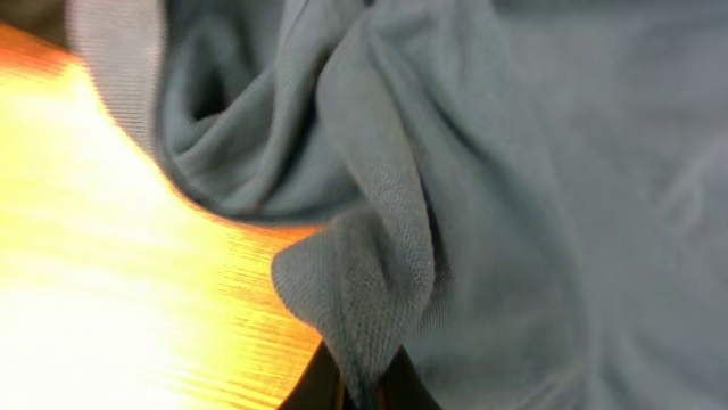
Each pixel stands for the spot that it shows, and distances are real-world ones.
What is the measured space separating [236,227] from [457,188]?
0.339 ft

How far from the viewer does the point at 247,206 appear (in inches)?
5.75

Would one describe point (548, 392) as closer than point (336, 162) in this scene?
No

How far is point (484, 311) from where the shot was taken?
0.572 feet

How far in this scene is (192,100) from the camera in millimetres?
135

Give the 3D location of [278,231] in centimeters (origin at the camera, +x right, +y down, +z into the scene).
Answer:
(-3.9, 1.2, 16.8)

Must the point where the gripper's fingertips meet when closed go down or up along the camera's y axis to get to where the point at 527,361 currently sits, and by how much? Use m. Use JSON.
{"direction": "down", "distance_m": 0.042}

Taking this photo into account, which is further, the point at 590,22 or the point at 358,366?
the point at 590,22

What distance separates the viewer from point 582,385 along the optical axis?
184mm

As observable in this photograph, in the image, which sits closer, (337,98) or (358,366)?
(358,366)

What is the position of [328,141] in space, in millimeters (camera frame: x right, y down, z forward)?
(-15, -26, 153)

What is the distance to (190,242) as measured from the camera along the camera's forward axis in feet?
0.55

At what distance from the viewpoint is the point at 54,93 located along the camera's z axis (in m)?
0.16

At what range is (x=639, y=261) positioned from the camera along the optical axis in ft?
0.62

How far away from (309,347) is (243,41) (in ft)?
0.46

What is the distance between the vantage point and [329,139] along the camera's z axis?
0.501 feet

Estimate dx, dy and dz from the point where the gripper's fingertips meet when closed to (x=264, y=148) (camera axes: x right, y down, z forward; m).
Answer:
(-0.039, -0.056, 0.051)

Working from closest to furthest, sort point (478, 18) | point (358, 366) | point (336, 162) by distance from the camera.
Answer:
point (358, 366) → point (336, 162) → point (478, 18)

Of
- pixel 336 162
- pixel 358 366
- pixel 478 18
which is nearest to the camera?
pixel 358 366

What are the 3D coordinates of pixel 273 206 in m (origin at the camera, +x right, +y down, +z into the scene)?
(-0.037, 0.000, 0.151)

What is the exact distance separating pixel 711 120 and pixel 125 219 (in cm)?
29.0

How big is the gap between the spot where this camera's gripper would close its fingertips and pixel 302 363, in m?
0.09

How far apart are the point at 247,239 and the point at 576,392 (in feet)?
0.59

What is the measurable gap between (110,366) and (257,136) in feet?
0.40

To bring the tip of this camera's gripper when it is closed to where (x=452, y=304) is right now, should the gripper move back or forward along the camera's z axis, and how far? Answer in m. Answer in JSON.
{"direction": "forward", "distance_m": 0.076}

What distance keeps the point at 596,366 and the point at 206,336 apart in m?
0.19

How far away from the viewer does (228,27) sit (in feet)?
0.51
